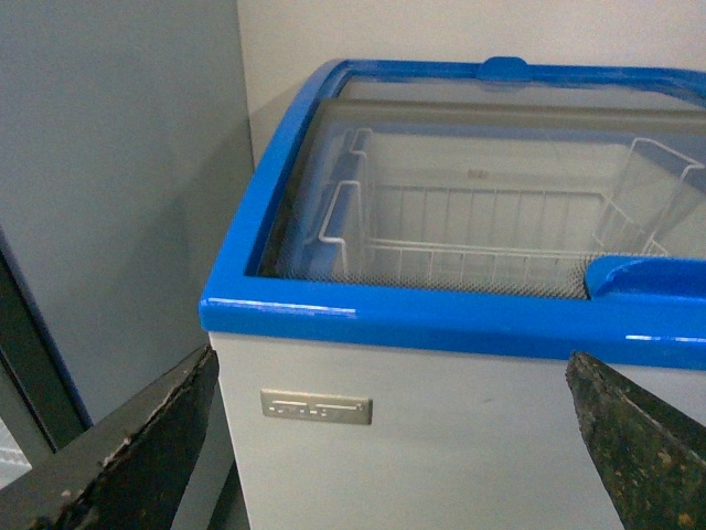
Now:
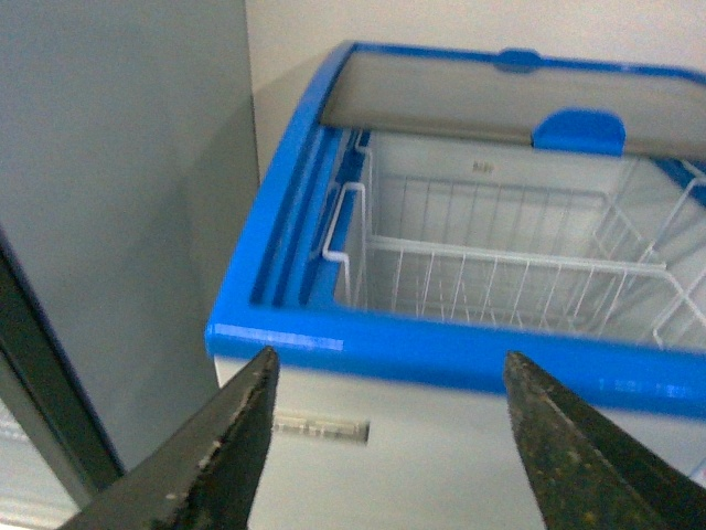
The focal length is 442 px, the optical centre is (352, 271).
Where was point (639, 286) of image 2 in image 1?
hidden
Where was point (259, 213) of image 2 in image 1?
[253, 198]
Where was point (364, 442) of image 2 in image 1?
[368, 423]
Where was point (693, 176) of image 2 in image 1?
[686, 162]
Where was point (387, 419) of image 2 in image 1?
[394, 393]
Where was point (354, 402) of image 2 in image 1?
[356, 377]
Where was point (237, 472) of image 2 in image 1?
on the gripper
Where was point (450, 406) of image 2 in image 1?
[456, 375]
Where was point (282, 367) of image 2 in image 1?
[280, 342]
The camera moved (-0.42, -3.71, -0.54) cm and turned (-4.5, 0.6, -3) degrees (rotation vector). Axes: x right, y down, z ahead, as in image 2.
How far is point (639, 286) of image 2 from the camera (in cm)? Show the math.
Match in image 1: hidden, so can't triangulate
Depth ~ 59.6 cm
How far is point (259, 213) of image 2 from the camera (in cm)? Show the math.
Match in image 1: (253, 198)
Lens distortion: small
Without the rotation = (253, 198) rotated by (4.5, -0.6, 3) degrees = (251, 156)
Parallax in y = 156 - 213 = -57 px
Pixels from centre = 156 - 271 = -115 px
Depth = (focal length * move down - pixels from centre * move ahead) / parallax = (442 * (-3.71) - (-115) * (-0.54)) / (-57) = (-1639.82 - 62.1) / (-57) = -1701.92 / (-57) = 29.9 cm
